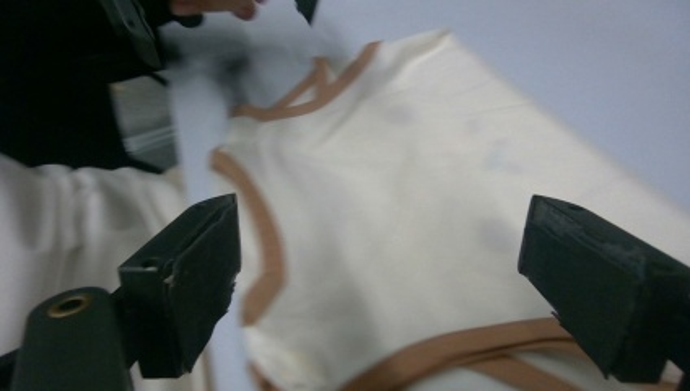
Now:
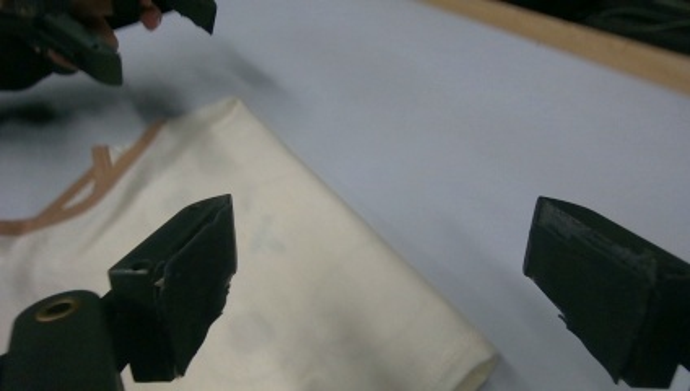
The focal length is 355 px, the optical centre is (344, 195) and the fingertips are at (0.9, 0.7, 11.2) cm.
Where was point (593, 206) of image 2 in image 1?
out of view
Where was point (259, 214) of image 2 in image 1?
[487, 138]
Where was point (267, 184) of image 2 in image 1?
[492, 113]
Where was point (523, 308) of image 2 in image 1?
out of view
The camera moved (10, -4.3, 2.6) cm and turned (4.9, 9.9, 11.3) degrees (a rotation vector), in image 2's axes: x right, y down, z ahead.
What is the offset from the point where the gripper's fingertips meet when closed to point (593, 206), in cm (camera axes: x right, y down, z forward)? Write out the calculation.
In image 1: out of view, so can't triangulate
Depth ~ 20.1 cm
Right of the camera = (x - centre x) * depth / focal length = (593 - 344) * 20.1 / 355 = 14.1 cm
Down from the camera = (y - centre y) * depth / focal length = (206 - 195) * 20.1 / 355 = 0.6 cm
Offset = (right, down, depth) - fingertips = (14.1, 0.6, 20.1) - (0.9, 0.7, 11.2) = (13.2, -0.1, 8.9) cm
Would closing now pinch that exact spot? no
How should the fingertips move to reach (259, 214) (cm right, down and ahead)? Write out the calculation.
In image 1: (487, 138)
Lens distortion: small
With the camera's turn undone = (487, 138) rotated by (-4.9, -9.9, -11.3) degrees = (409, 151)
Shift in x = 409 - 259 = 150 px
Pixels from centre = 409 - 344 = 65 px
Depth = (focal length * move right - pixels from centre * move ahead) / shift = (355 * 10 - 65 * 2.6) / 150 = (3550 - 169) / 150 = 3381 / 150 = 22.5 cm
Right of the camera = (x - centre x) * depth / focal length = (259 - 344) * 22.5 / 355 = -5.4 cm
Down from the camera = (y - centre y) * depth / focal length = (214 - 195) * 22.5 / 355 = 1.2 cm
Offset = (right, down, depth) - fingertips = (-5.4, 1.2, 22.5) - (0.9, 0.7, 11.2) = (-6.3, 0.5, 11.3) cm
Would closing now pinch that exact spot? no
